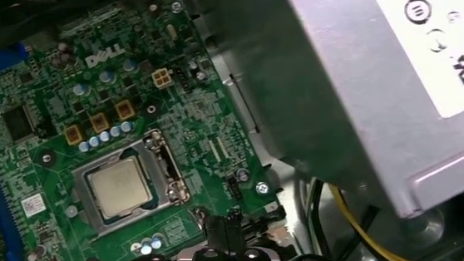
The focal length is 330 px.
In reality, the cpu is 32 millimeters wide.
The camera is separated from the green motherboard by 218 millimeters.
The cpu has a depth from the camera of 206 millimeters.
